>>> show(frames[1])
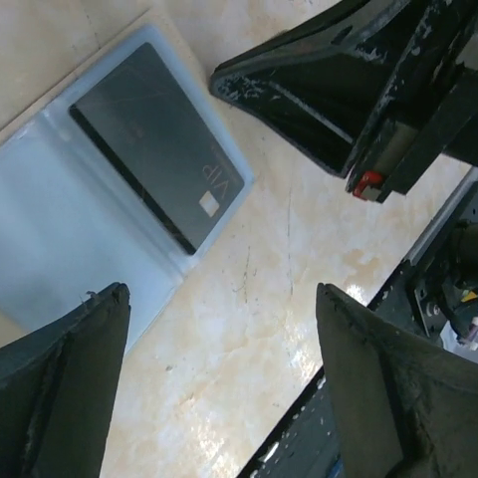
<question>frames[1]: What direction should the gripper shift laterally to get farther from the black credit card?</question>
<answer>Right.</answer>
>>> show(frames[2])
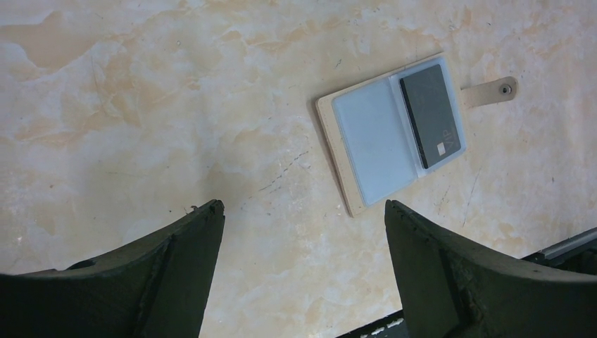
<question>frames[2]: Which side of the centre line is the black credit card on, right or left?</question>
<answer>Right.</answer>
